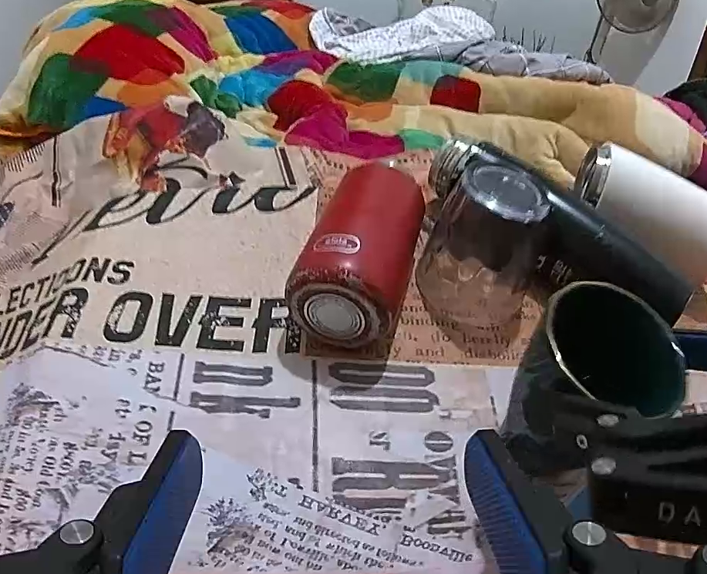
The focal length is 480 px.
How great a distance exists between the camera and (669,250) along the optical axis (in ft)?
1.038

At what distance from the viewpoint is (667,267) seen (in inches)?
10.30

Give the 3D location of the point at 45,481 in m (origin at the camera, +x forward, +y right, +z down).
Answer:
(0.184, -0.152, 0.094)

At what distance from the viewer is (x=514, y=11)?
183.4 cm

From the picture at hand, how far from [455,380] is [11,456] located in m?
0.248

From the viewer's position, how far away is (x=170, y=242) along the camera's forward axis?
31.5 centimetres

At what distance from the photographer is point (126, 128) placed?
1.634 ft

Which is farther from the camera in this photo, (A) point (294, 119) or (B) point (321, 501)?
(A) point (294, 119)

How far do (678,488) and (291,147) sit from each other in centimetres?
53.3

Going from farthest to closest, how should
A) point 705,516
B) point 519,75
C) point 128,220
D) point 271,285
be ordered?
point 519,75, point 128,220, point 271,285, point 705,516

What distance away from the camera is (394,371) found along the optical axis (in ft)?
0.844

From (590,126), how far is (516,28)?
160.8 cm

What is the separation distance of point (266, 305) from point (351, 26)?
0.882m

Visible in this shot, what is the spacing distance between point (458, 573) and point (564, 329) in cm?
12.0

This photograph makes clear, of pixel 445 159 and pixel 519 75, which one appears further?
pixel 519 75

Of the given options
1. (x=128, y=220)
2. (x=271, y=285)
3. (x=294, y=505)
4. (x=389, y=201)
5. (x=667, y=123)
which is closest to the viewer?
(x=294, y=505)

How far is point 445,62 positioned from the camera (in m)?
0.777

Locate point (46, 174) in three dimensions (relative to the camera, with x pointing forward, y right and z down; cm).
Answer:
(52.2, -40.3, -15.7)

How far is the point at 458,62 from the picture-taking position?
0.781m

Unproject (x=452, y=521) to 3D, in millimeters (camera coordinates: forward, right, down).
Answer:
(200, 47, 109)

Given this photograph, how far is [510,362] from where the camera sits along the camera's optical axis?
27.1cm

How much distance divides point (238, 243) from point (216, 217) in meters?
0.034

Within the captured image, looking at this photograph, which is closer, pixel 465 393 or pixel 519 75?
pixel 465 393
